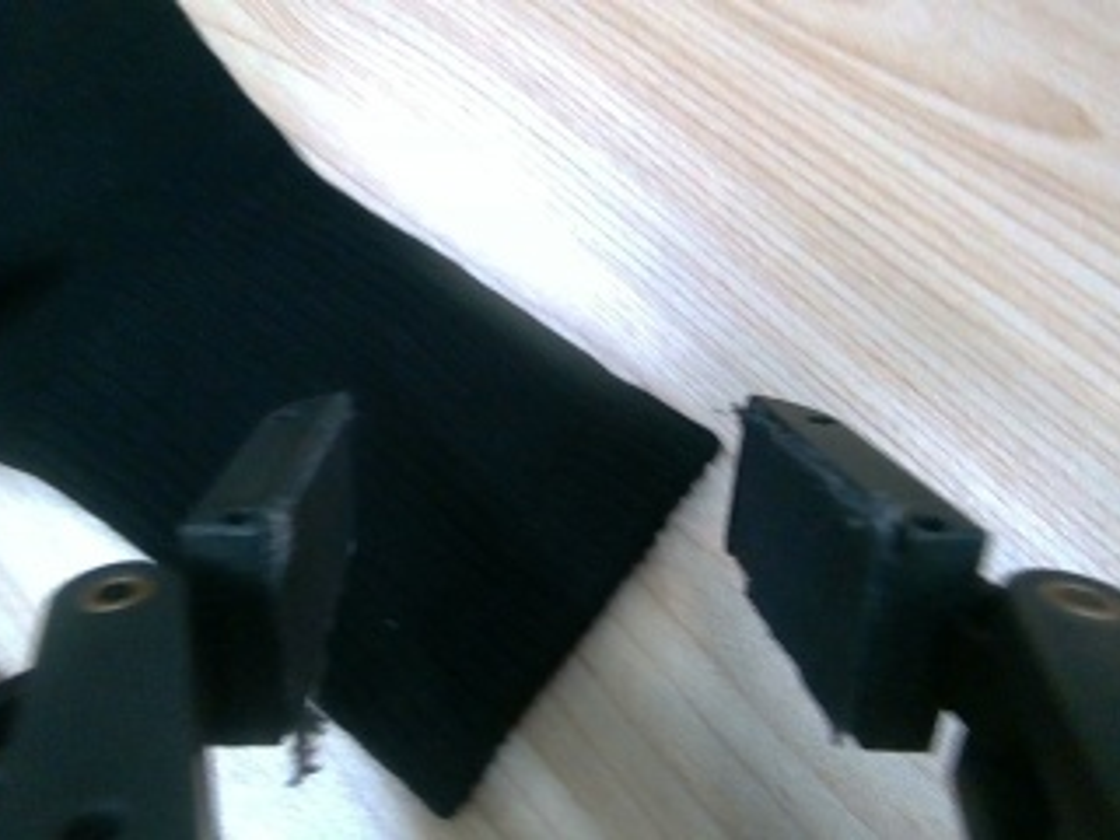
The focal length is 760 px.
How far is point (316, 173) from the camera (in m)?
0.148
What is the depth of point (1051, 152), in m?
0.143
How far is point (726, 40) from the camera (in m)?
0.153
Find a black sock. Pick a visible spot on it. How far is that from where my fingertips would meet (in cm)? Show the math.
Where the fingertips would meet: pixel (528, 463), depth ≈ 11.2 cm
Black sock: pixel (110, 281), depth ≈ 14.0 cm
Ahead = object depth − fingertip depth = 14.0 − 11.2 = 2.8 cm
Right of the fingertips ≈ -7.5 cm
Down from the fingertips ≈ -3.2 cm
Total distance = √(ahead² + right² + down²) = √(2.8² + (-7.5)² + (-3.2)²) = 8.6 cm
